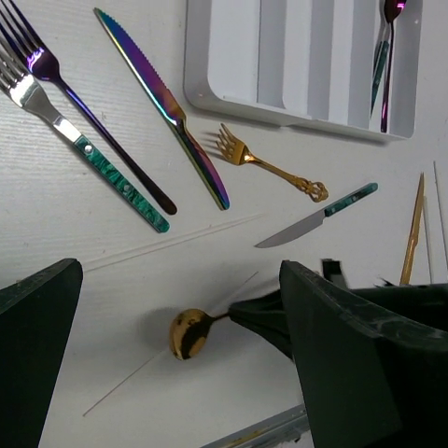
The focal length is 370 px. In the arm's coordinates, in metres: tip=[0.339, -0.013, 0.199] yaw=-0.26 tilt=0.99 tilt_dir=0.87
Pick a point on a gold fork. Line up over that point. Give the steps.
Gold fork: pixel (232, 148)
Spot straight below the gripper: (65, 240)
Gap right in the image: about 0.170 m
Gap up in the image: about 0.092 m
Image right, in the arm's axes = (cos(yaw), sin(yaw)) = (cos(-0.26), sin(-0.26)) = (0.966, -0.257)
Image up, in the arm's axes = (-sin(yaw), cos(yaw)) = (0.257, 0.966)
Move = gap right * image right + gap up * image up = 0.170 * (0.966, -0.257) + 0.092 * (0.257, 0.966) = (0.188, 0.045) m
Target = tip + move = (0.339, -0.013) + (0.188, 0.045) = (0.527, 0.032) m
Distance to move = sqrt(0.188^2 + 0.045^2) = 0.193 m
Already lined up (within 0.02 m)? 0.193 >= 0.02, so no
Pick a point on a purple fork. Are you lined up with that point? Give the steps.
Purple fork: pixel (23, 39)
Spot straight below the gripper: (65, 240)
Gap right in the image: about -0.033 m
Gap up in the image: about 0.154 m
Image right, in the arm's axes = (cos(yaw), sin(yaw)) = (cos(-0.26), sin(-0.26)) = (0.966, -0.257)
Image up, in the arm's axes = (-sin(yaw), cos(yaw)) = (0.257, 0.966)
Move = gap right * image right + gap up * image up = -0.033 * (0.966, -0.257) + 0.154 * (0.257, 0.966) = (0.008, 0.157) m
Target = tip + move = (0.339, -0.013) + (0.008, 0.157) = (0.347, 0.144) m
Distance to move = sqrt(0.008^2 + 0.157^2) = 0.157 m
Lined up (within 0.02 m)? 0.157 >= 0.02, so no
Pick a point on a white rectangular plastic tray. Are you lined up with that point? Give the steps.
White rectangular plastic tray: pixel (283, 63)
Spot straight below the gripper: (65, 240)
Gap right in the image: about 0.204 m
Gap up in the image: about 0.176 m
Image right, in the arm's axes = (cos(yaw), sin(yaw)) = (cos(-0.26), sin(-0.26)) = (0.966, -0.257)
Image up, in the arm's axes = (-sin(yaw), cos(yaw)) = (0.257, 0.966)
Move = gap right * image right + gap up * image up = 0.204 * (0.966, -0.257) + 0.176 * (0.257, 0.966) = (0.242, 0.118) m
Target = tip + move = (0.339, -0.013) + (0.242, 0.118) = (0.581, 0.105) m
Distance to move = sqrt(0.242^2 + 0.118^2) = 0.269 m
Lined up (within 0.02 m)? 0.269 >= 0.02, so no
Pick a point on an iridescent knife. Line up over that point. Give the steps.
Iridescent knife: pixel (141, 67)
Spot straight below the gripper: (65, 240)
Gap right in the image: about 0.064 m
Gap up in the image: about 0.154 m
Image right, in the arm's axes = (cos(yaw), sin(yaw)) = (cos(-0.26), sin(-0.26)) = (0.966, -0.257)
Image up, in the arm's axes = (-sin(yaw), cos(yaw)) = (0.257, 0.966)
Move = gap right * image right + gap up * image up = 0.064 * (0.966, -0.257) + 0.154 * (0.257, 0.966) = (0.101, 0.132) m
Target = tip + move = (0.339, -0.013) + (0.101, 0.132) = (0.440, 0.119) m
Distance to move = sqrt(0.101^2 + 0.132^2) = 0.166 m
Already lined up (within 0.02 m)? 0.166 >= 0.02, so no
